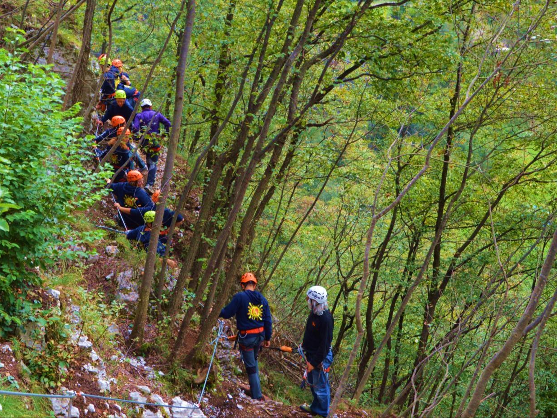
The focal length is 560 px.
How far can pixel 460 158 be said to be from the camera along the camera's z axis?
14.3m

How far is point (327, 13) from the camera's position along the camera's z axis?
32.7 ft

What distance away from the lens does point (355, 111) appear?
12.7 meters

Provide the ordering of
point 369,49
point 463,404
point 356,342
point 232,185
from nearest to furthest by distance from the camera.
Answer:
1. point 356,342
2. point 463,404
3. point 369,49
4. point 232,185

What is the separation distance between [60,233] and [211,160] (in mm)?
7590

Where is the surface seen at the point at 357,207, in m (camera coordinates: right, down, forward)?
(2.48, -0.05, 17.60)

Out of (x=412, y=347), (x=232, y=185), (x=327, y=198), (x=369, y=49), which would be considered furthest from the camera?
(x=327, y=198)

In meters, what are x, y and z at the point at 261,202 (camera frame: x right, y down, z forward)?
(-0.32, -0.12, 10.73)

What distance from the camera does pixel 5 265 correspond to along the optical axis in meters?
4.99

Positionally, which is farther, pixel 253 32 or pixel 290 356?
pixel 290 356

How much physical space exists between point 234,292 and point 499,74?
23.8ft

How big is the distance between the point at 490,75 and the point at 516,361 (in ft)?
43.2

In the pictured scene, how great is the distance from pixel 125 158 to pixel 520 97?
8651 millimetres

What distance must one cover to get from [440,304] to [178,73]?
13565 mm

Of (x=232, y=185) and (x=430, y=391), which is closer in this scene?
(x=232, y=185)

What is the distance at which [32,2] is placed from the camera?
11662 mm

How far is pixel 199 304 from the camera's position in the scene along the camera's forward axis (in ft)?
38.6

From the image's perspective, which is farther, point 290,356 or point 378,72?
point 290,356

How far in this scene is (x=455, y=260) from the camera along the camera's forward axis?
14621 millimetres

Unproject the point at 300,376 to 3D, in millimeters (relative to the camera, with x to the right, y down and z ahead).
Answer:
(483, 3777, 12565)

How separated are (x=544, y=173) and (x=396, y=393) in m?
12.8

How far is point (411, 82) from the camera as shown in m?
9.64

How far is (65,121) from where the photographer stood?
565 centimetres
